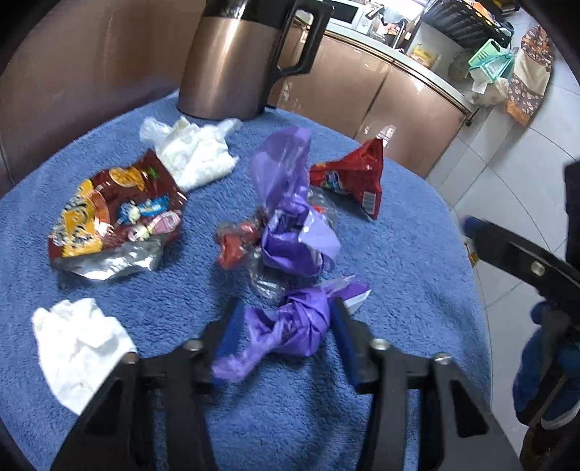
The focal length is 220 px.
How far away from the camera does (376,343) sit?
75mm

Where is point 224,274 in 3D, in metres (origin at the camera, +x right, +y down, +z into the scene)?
(-0.041, 0.021, 0.142)

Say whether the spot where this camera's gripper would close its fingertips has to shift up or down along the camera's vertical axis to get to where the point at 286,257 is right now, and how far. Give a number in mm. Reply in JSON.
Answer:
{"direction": "up", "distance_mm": 27}

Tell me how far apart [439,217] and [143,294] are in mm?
408

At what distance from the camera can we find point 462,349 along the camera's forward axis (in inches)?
6.00

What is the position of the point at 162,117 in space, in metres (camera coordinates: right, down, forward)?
(-0.184, -0.188, 0.254)

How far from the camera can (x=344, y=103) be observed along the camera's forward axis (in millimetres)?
917

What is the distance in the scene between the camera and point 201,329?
4.53 inches

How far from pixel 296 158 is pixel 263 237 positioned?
0.054 m

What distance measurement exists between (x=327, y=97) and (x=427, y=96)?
510 mm

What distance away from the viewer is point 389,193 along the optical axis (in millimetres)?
293

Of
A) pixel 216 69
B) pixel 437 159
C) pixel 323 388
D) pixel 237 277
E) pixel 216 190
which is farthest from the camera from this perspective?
pixel 437 159

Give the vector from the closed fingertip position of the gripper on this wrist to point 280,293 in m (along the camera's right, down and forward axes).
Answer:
(-0.003, -0.002, 0.012)

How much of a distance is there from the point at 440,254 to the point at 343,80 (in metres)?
1.003

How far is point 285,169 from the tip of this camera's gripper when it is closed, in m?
0.081

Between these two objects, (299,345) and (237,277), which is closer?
(299,345)

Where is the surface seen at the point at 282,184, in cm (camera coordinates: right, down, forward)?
(-0.2, -3.7, 13.6)

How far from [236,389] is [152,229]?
10.9cm

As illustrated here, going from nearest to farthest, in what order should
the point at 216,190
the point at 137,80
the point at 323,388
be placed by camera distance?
the point at 323,388, the point at 216,190, the point at 137,80

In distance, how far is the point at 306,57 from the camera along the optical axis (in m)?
0.265

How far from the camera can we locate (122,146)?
0.626 ft

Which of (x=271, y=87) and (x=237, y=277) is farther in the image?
(x=271, y=87)

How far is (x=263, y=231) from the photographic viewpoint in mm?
122

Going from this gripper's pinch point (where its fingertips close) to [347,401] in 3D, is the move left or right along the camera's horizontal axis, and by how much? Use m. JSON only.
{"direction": "right", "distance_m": 0.038}

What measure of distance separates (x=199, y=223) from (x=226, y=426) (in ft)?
0.460

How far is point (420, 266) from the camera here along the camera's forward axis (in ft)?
0.689
